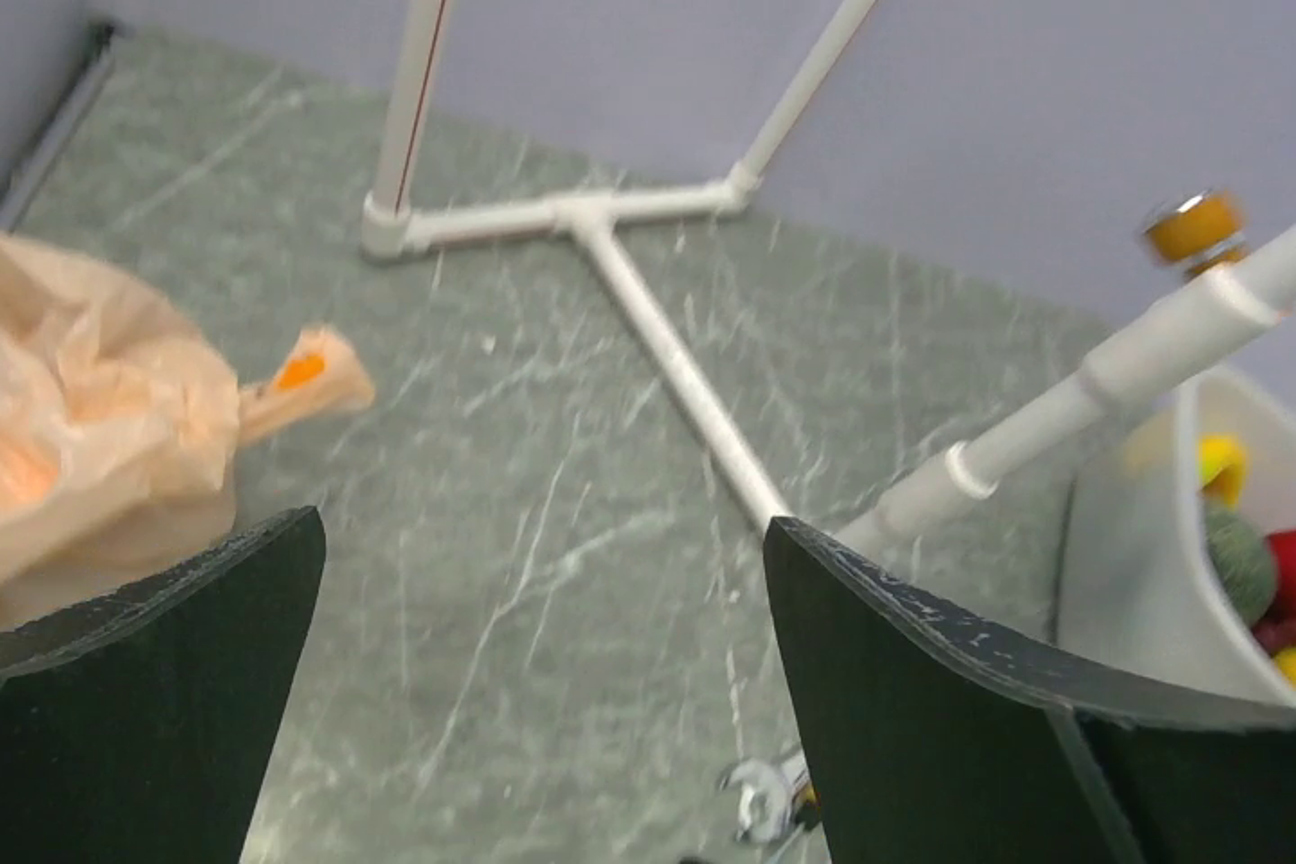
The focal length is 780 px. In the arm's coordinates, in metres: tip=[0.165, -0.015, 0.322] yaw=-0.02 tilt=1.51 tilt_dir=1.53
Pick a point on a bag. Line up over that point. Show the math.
Bag: at (33, 423)
Spot straight below the gripper: (340, 807)
Offset right in the image: about -0.141 m
Offset up in the image: about 0.082 m
Image right, in the arm's axes = (cos(yaw), sin(yaw)) = (cos(-0.02), sin(-0.02)) = (1.000, -0.020)
Image up, in the arm's axes = (-sin(yaw), cos(yaw)) = (0.020, 1.000)
Move = offset right * image right + offset up * image up = -0.141 * (1.000, -0.020) + 0.082 * (0.020, 1.000) = (-0.139, 0.085) m
Goal = tip + move = (0.165, -0.015) + (-0.139, 0.085) = (0.026, 0.070) m
Length of the move = sqrt((-0.139)^2 + 0.085^2) = 0.163 m
Lined up to begin with (within 0.02 m)? 0.163 >= 0.02, so no
